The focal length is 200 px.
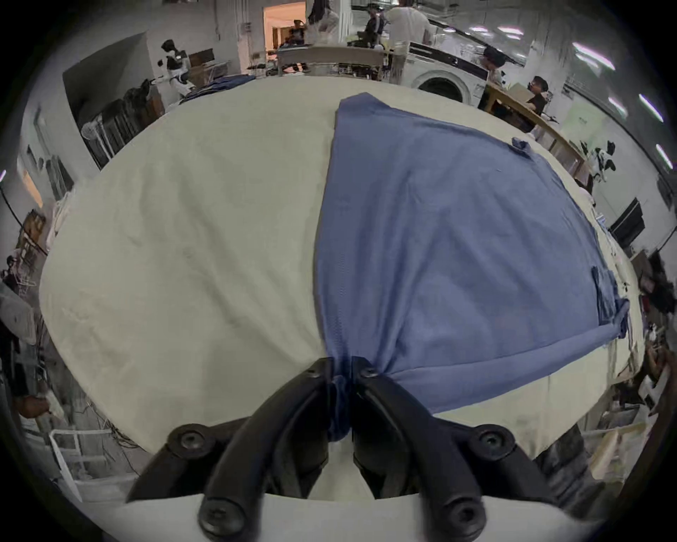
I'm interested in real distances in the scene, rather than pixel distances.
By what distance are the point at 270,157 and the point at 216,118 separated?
261mm

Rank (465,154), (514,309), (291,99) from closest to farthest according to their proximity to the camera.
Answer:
(514,309), (465,154), (291,99)

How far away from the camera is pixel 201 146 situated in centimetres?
21.5

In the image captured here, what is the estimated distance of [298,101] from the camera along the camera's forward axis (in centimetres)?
31.4

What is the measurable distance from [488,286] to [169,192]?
1.202 ft

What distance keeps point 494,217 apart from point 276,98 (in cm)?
48.3

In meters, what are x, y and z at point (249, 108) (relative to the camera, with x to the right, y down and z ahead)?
(-0.181, -0.332, 0.295)

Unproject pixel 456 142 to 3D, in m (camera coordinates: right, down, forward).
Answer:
(0.200, -0.220, 0.258)

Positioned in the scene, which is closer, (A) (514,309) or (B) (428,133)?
(A) (514,309)

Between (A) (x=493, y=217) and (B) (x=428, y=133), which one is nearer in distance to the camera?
(A) (x=493, y=217)

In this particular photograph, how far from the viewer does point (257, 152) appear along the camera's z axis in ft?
0.657

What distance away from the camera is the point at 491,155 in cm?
26.0

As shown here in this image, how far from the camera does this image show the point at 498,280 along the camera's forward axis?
172 millimetres

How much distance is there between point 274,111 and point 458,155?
31.6cm

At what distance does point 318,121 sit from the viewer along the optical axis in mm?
251

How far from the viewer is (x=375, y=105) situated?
27.1 cm

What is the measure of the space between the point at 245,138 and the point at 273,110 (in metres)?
0.129

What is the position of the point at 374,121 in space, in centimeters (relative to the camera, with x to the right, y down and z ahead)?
(5.7, -23.7, 25.7)

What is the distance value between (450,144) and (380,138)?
127 mm

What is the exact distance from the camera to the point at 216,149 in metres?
0.207

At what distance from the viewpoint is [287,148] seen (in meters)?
0.205

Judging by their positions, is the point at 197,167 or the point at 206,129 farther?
the point at 206,129

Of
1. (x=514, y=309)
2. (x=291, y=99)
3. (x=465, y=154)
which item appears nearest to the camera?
(x=514, y=309)
